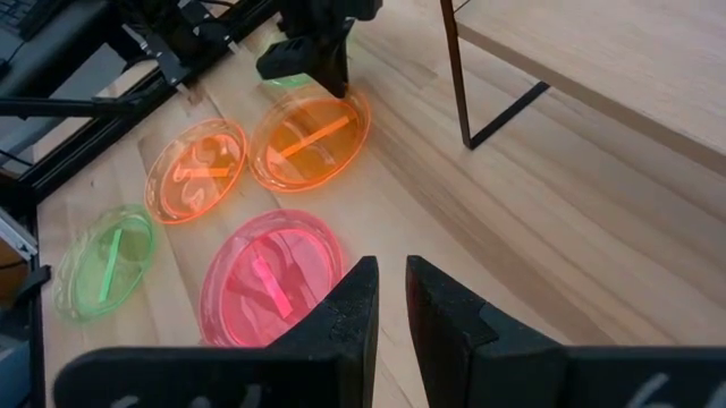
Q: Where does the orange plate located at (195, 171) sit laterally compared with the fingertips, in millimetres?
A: Roughly 230 mm left for the orange plate located at (195, 171).
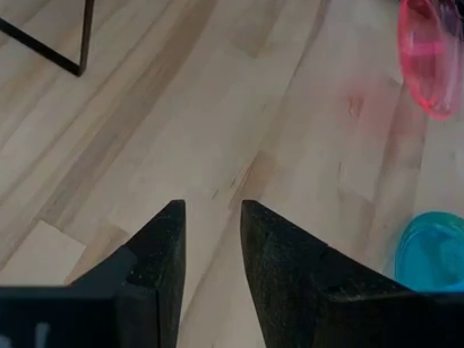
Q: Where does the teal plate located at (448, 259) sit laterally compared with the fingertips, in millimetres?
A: Roughly 268 mm right for the teal plate located at (448, 259).
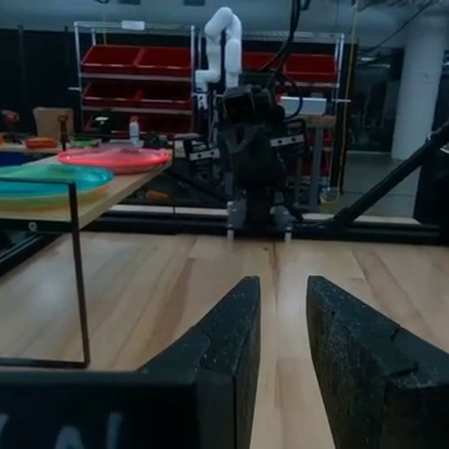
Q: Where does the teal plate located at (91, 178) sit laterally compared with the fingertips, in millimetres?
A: Roughly 186 mm left for the teal plate located at (91, 178).
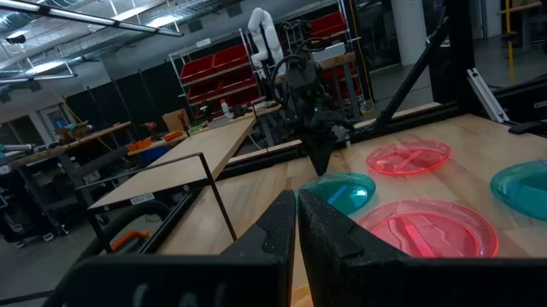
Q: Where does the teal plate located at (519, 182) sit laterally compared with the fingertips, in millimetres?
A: Roughly 325 mm right for the teal plate located at (519, 182).
